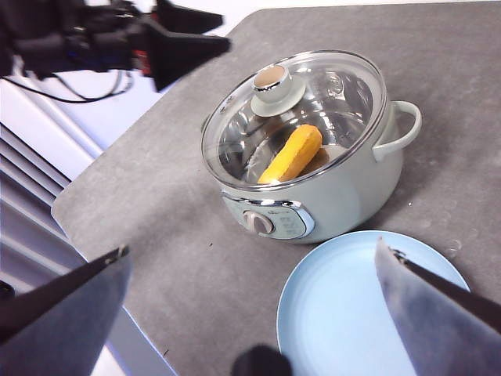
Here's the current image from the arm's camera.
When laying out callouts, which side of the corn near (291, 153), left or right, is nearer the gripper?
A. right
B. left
B
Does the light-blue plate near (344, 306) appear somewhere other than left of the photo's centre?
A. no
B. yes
B
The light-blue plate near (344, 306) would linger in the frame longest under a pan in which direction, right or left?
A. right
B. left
A
